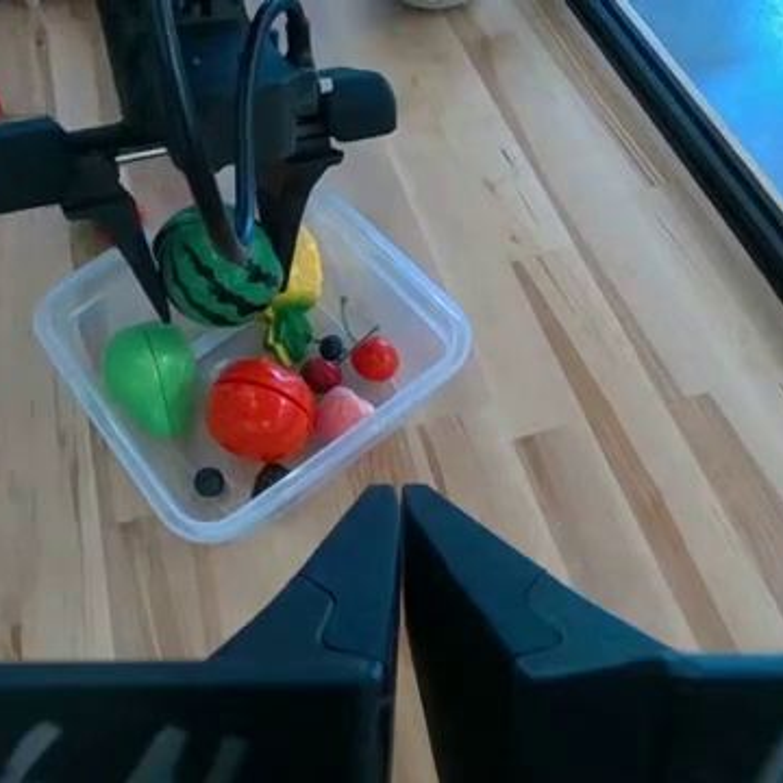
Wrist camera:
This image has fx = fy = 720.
If the striped green melon at <220, 292> were knocked straight sideways toward the closer of the photo's left and right edges, which edge would it head for, left or right?
Answer: Left.
Which way, right or left, should you tell someone standing in front of the camera and facing it to turn so the green round fruit at <146, 359> is straight ahead?
Answer: Right.
